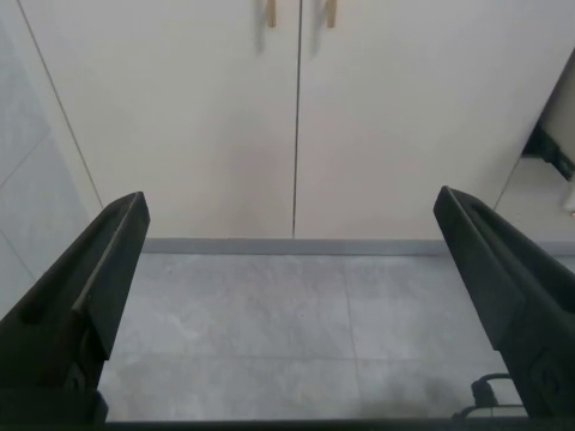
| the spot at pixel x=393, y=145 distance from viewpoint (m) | 0.71 |
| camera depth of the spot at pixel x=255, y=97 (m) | 0.64 |
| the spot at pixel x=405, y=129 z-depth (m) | 0.69 |
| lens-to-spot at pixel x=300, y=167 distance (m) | 0.74 |
